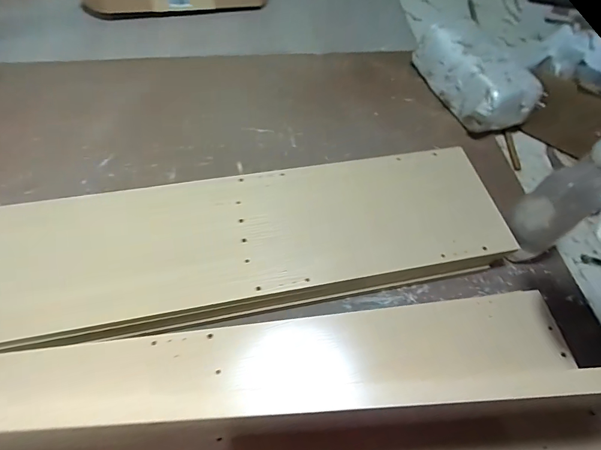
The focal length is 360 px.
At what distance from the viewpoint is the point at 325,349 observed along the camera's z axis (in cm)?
45.5

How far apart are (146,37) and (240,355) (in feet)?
2.579

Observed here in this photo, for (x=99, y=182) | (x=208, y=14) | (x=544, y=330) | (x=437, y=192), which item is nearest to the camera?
(x=544, y=330)

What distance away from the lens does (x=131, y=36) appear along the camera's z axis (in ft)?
2.724

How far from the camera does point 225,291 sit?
0.479 metres

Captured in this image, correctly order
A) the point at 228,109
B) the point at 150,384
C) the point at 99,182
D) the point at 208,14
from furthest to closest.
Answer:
the point at 208,14
the point at 228,109
the point at 99,182
the point at 150,384

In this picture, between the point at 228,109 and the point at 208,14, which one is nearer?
the point at 228,109

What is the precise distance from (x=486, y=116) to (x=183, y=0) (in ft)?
2.381

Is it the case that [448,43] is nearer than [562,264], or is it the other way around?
[562,264]

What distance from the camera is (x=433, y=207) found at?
534 millimetres

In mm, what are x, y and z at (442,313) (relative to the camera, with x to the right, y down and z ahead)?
(187, 118, 478)

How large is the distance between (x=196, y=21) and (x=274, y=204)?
2.089 ft

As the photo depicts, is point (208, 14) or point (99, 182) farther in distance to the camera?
point (208, 14)

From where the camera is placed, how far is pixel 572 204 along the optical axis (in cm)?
43.7

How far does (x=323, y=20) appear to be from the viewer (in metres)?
0.912

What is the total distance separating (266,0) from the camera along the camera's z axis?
91.2 centimetres

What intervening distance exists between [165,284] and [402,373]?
0.339 meters

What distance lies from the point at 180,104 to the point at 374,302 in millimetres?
495

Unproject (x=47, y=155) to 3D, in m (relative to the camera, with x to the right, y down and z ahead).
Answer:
(-0.441, -0.120, 0.629)

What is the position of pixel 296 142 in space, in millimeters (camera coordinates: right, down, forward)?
(-8, -156, 682)

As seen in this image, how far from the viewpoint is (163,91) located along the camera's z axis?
66.7 cm

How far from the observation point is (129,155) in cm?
62.7

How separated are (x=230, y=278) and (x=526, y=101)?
0.612 meters
